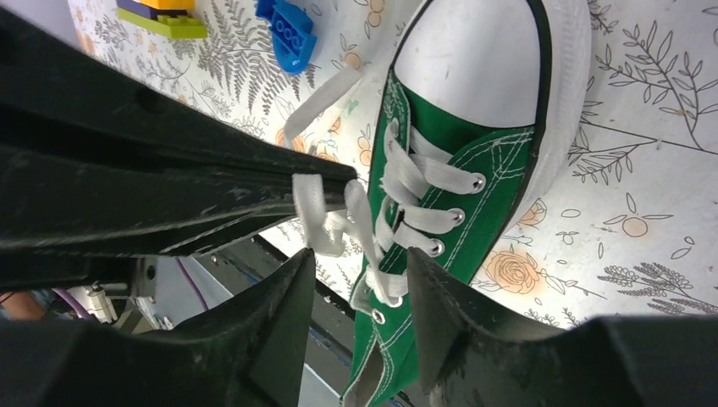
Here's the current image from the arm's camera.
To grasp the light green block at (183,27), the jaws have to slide left.
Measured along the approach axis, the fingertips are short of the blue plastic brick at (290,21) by 0.15 metres.
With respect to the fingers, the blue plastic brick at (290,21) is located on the left.
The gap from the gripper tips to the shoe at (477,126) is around 0.07 metres.
